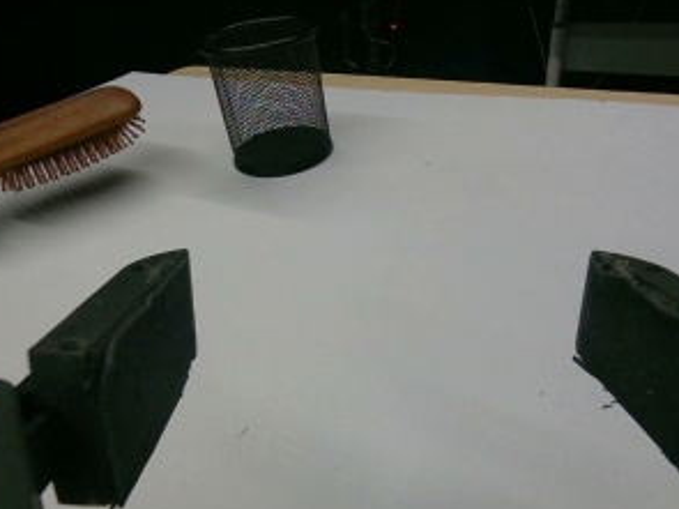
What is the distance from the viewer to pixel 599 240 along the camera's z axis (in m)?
0.27

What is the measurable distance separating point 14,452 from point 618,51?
1.76 meters

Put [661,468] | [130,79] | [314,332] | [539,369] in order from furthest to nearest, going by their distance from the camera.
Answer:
[130,79]
[314,332]
[539,369]
[661,468]

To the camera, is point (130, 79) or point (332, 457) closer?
point (332, 457)

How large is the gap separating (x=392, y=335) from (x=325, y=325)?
3.4cm

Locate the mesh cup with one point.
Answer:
(270, 93)

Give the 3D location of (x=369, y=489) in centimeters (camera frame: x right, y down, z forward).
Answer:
(1.1, 8.5, 18.1)

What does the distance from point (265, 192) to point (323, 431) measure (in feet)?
0.68

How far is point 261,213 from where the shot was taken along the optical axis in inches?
13.57

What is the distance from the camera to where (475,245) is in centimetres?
28.6

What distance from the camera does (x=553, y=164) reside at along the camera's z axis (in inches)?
13.65

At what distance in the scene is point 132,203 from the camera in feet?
1.24

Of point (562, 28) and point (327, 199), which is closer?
point (327, 199)

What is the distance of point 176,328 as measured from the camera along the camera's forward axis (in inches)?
3.40

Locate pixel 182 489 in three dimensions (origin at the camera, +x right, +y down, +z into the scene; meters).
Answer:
(-0.059, 0.089, 0.190)

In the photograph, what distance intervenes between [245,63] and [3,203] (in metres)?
0.24

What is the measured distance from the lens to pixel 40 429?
6.2 centimetres

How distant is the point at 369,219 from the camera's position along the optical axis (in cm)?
32.1

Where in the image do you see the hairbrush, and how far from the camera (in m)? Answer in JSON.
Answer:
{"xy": [44, 127], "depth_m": 0.359}
